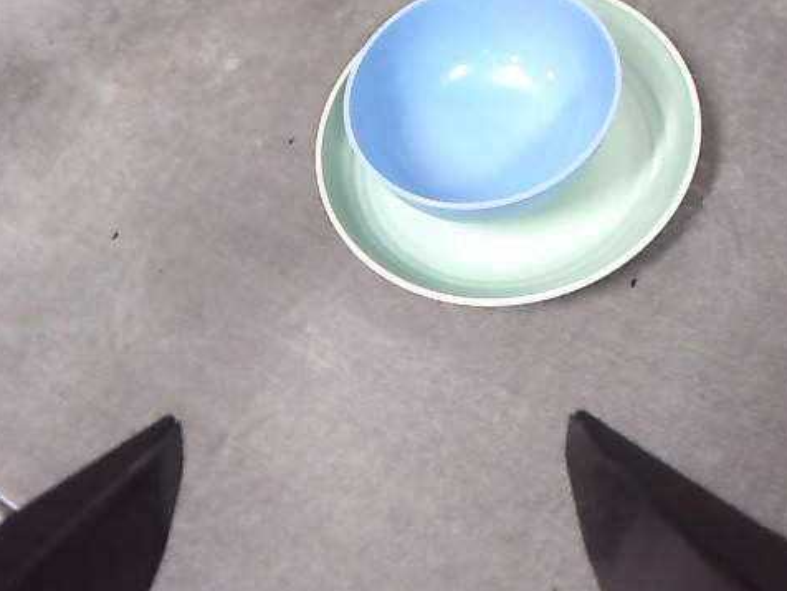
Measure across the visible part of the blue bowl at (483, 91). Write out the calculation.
Physical span ~ 13.4 cm
Opposite edges: (380, 176), (588, 10)
Apparent span = sqrt((588 - 380)**2 + (176 - 10)**2) = 266 px
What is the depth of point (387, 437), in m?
0.368
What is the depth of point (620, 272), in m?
0.377
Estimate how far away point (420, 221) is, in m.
0.411
